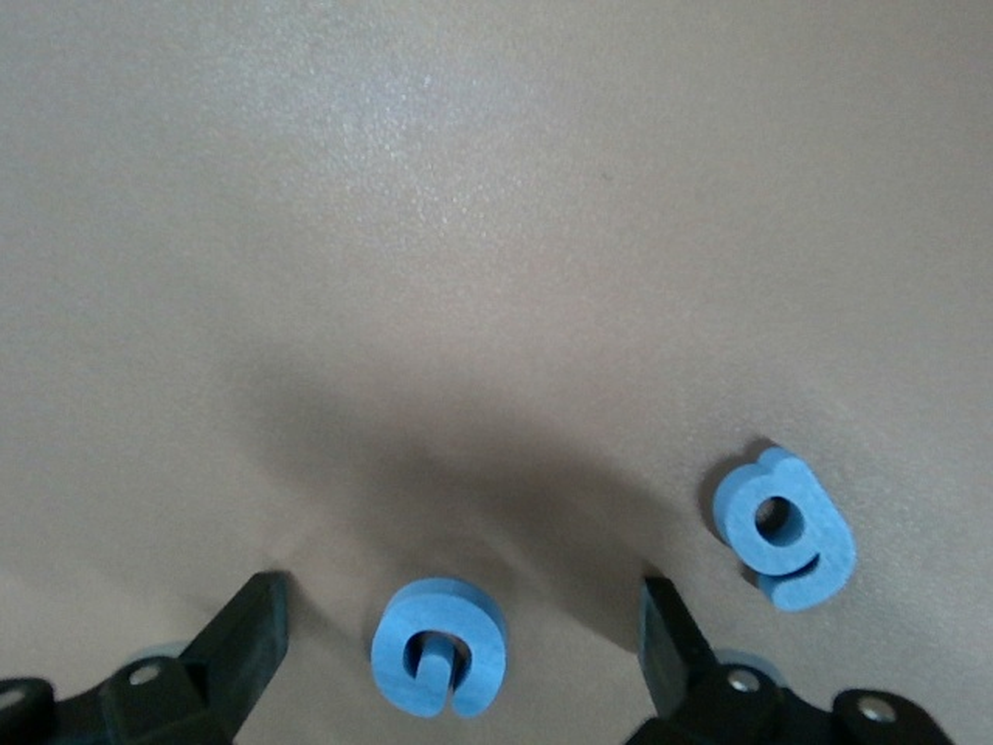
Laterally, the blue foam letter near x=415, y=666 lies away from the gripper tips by 10 mm to the left.
